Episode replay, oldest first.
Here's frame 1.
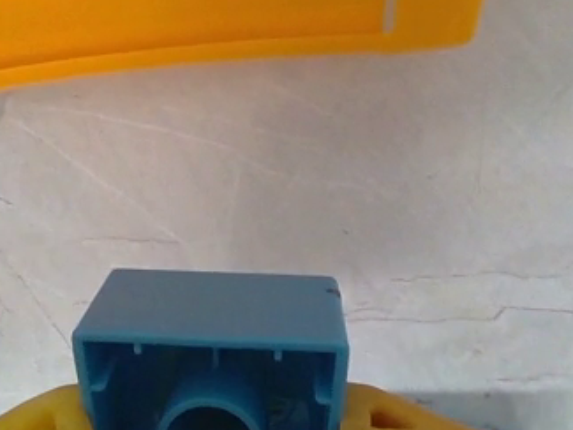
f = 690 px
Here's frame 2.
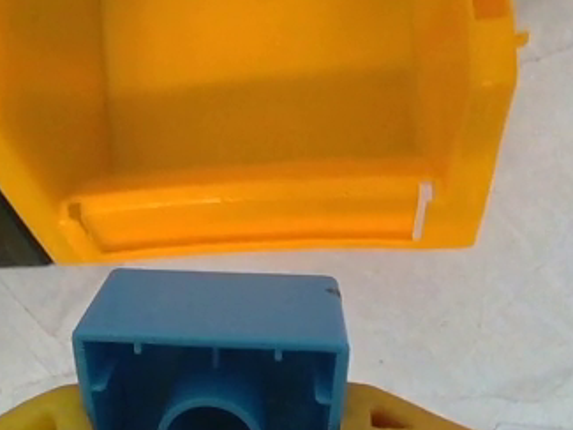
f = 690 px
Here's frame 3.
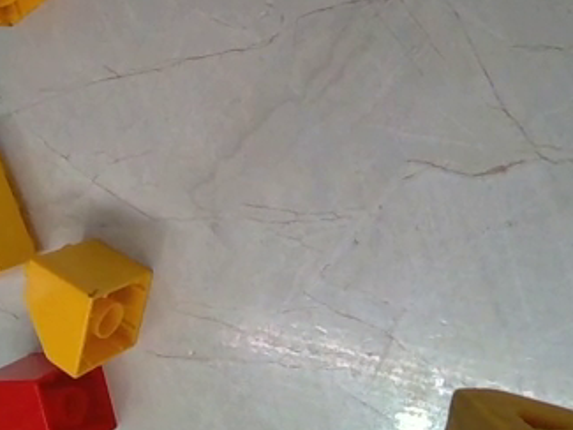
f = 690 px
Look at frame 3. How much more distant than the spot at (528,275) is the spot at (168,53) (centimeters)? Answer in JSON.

{"result_cm": 3.5}

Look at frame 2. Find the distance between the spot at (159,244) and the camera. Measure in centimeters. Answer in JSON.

{"result_cm": 19.4}

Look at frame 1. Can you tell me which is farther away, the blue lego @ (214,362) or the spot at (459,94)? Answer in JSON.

{"result": "spot at (459,94)"}

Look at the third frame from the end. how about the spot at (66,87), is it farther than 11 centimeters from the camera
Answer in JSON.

{"result": true}

